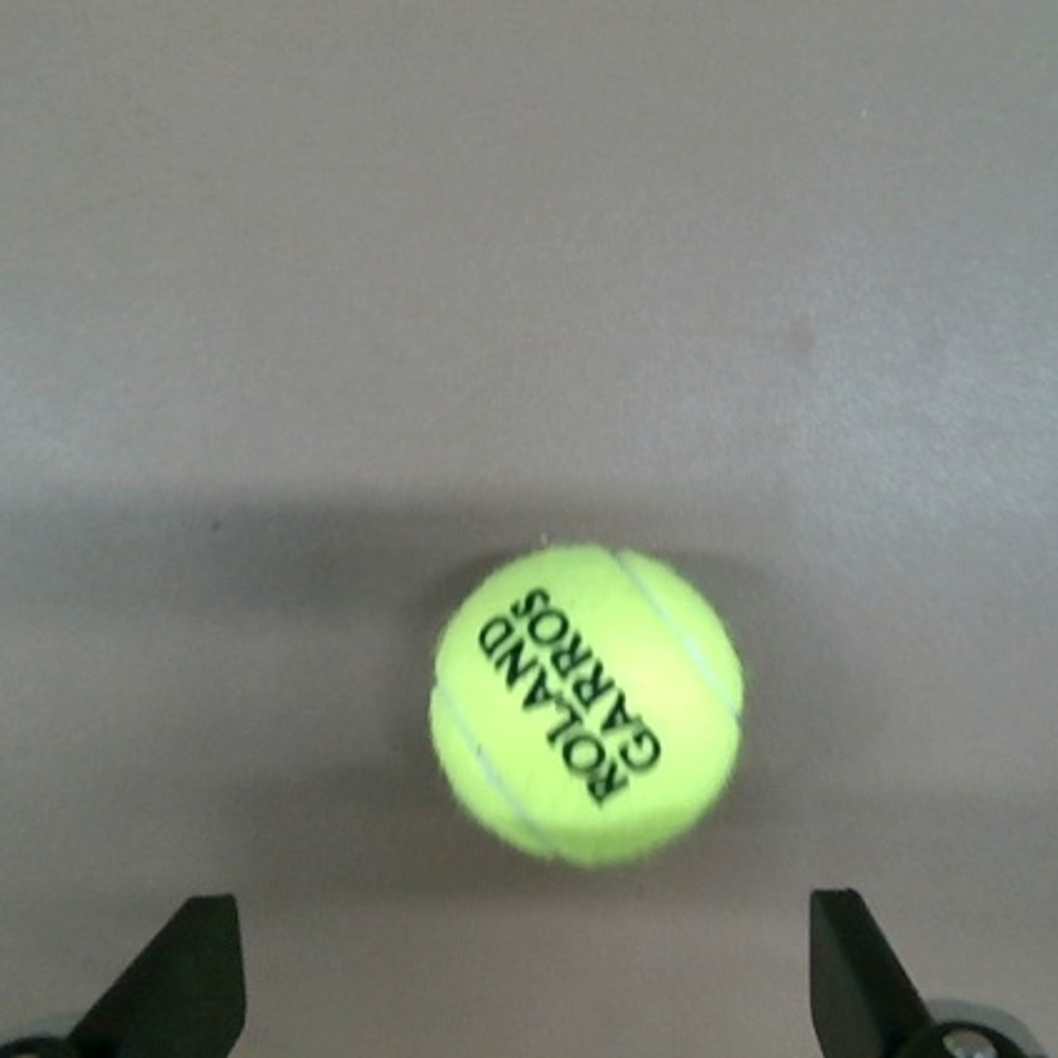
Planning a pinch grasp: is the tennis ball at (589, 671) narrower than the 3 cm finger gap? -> No.
